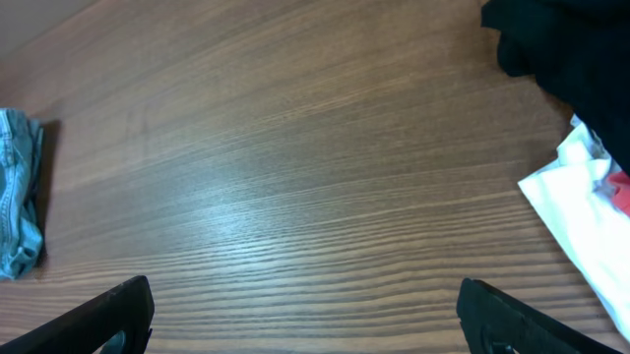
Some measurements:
Prompt: vertical offset, wrist-cam image, gripper line to the black garment seen at <570, 49>
I need it in centimeters. Return JSON. Count down as positive.
Response: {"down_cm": -5.9}

Prompt: Compute the depth of the white cloth seen at <581, 212> in camera coordinates. I need it in centimeters. Return JSON.
Response: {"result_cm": 22.4}

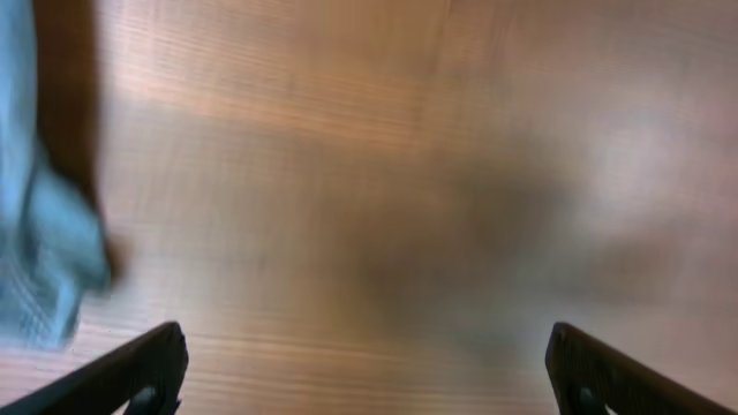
Prompt: Compute the depth of the shorts seen at <35, 265> in camera coordinates. I need it in centimeters. Return JSON.
Response: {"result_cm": 18.0}

